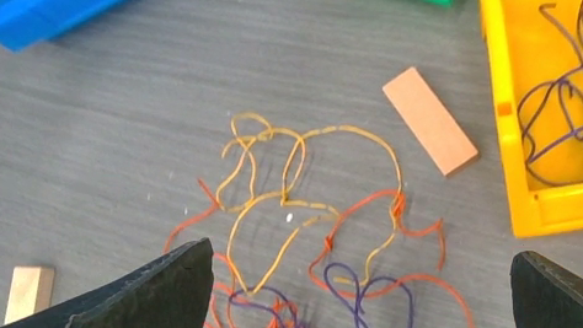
If a curtain were drawn across the photo starting from the right edge, would the blue bin at pixel (20, 5) be hidden before the centre is?
No.
After a pan to centre the blue bin at pixel (20, 5) that goes twice as far as needed, on which side of centre does the blue bin at pixel (20, 5) end up, left or right?
Right.
Scanning the image from right to left, would you reach the small wooden block at pixel (444, 140) before or after the gripper?
Before.
To set a sponge in the same half of the image as the small wooden block at pixel (444, 140), should the robot put it in the left or right half?
Right.
